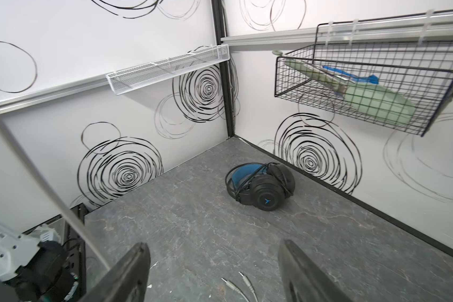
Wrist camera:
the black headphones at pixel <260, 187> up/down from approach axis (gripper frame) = Down by 23.5 cm
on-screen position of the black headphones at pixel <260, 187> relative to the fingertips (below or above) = Above
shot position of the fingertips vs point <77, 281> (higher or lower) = Higher
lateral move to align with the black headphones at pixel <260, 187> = Right by 13.9 cm
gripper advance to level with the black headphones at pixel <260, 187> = 33.8 cm
